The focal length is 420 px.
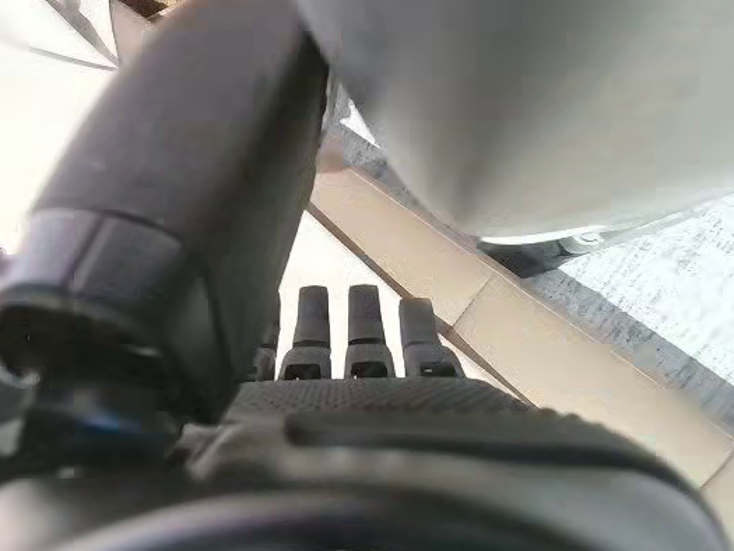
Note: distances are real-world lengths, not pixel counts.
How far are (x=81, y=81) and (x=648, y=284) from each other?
2.436 feet

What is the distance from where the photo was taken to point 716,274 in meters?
0.548

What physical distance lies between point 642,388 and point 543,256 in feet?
0.617

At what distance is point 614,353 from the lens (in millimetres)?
571

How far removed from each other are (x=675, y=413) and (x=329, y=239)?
0.445m

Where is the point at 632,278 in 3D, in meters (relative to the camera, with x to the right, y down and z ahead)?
(0.320, 0.004, 0.568)

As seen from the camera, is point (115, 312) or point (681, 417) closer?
point (115, 312)

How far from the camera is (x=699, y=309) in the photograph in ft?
1.817

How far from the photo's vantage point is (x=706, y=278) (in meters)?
0.551

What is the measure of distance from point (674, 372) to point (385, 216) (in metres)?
0.399

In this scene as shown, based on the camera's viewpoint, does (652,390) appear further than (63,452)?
Yes

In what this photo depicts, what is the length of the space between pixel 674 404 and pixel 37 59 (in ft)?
2.882

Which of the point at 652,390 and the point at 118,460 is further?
the point at 652,390

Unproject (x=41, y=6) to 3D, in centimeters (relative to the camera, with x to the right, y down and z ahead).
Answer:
(-43.6, -36.3, 51.3)

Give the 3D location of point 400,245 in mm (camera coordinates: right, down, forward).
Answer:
(45, -42, 592)

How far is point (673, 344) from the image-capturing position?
56.2 centimetres

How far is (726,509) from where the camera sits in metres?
0.493

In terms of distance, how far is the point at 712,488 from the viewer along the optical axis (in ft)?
1.642

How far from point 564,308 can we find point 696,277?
0.466 feet

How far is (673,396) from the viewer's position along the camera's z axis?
55.0cm

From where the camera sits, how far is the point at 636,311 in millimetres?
569
